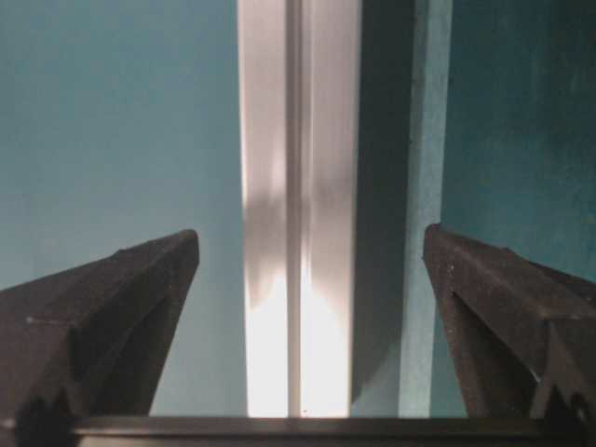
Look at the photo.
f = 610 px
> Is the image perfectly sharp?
No, the image looks somewhat soft and blurry.
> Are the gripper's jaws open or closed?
The gripper's jaws are open, with a wide gap between them.
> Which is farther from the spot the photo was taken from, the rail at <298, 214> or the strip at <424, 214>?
the strip
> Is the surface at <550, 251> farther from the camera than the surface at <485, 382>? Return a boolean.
true
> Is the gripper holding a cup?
No, it isn't.
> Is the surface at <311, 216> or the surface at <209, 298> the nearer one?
the surface at <311, 216>
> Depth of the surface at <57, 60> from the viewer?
about 0.201 m
